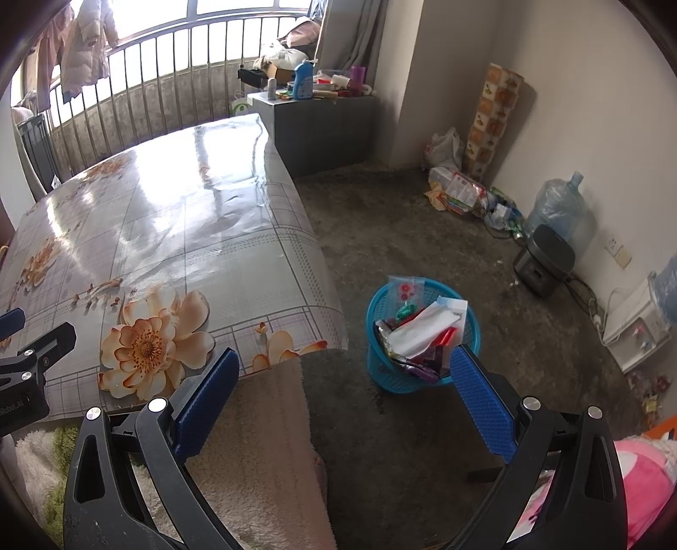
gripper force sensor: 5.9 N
How far is the bare floor at (423, 237) from where the picture was taken in cm? Format: JSON -> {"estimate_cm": 101.5}
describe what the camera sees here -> A room with a concrete-looking floor, a table under a shiny floral cover, a blue basket of odds and ends, clutter along the wall, and gripper jaws in the foreground.
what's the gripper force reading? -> 5.9 N
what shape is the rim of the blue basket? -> It's round.
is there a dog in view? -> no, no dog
